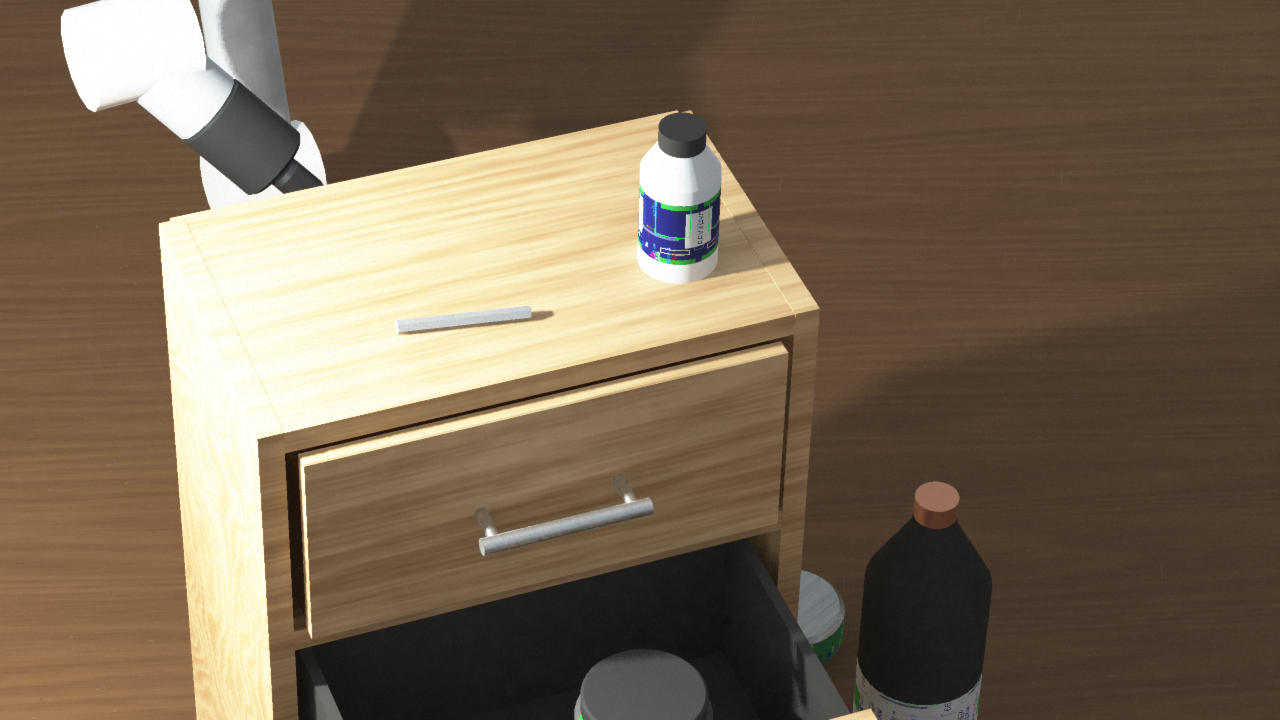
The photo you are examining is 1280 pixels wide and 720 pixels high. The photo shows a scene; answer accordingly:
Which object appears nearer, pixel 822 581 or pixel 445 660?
pixel 445 660

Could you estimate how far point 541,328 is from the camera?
2320 millimetres

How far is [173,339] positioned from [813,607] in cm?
62.3

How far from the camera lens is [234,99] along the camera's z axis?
2.655 metres

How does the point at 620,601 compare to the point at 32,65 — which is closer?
the point at 620,601

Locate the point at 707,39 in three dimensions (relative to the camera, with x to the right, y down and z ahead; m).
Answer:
(0.062, -0.296, 3.445)

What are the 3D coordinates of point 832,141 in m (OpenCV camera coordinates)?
(0.172, -0.195, 3.332)

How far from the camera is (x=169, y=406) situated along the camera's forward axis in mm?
3040

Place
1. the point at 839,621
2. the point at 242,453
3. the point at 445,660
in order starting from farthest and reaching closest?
the point at 839,621, the point at 445,660, the point at 242,453

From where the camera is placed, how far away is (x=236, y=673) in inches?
97.84

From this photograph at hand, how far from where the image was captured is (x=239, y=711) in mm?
2507

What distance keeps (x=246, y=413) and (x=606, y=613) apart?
0.363 meters

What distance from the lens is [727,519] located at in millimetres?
2414

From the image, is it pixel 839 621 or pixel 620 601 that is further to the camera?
pixel 839 621

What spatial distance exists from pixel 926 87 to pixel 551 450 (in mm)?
1166

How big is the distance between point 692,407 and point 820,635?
0.514 m

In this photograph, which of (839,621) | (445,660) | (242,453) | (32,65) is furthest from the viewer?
(32,65)

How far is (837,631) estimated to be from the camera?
2.821 meters

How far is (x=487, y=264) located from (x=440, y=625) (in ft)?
0.836

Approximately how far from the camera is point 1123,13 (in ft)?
11.458

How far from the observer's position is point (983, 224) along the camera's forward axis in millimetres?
3246

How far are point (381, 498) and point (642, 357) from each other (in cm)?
18.3

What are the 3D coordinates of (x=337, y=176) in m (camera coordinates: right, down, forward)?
(-0.265, -0.161, 3.276)
